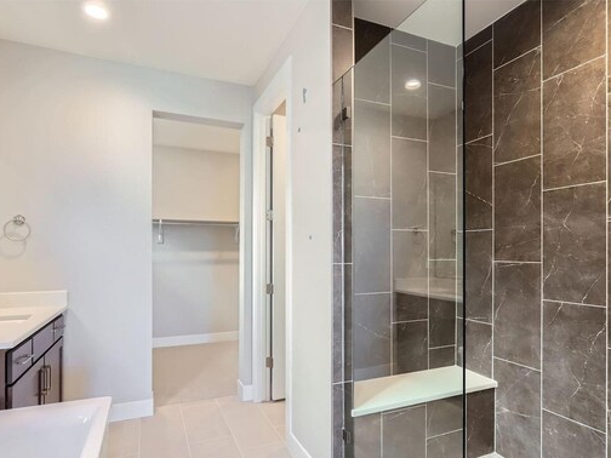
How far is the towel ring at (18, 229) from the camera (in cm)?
237.9
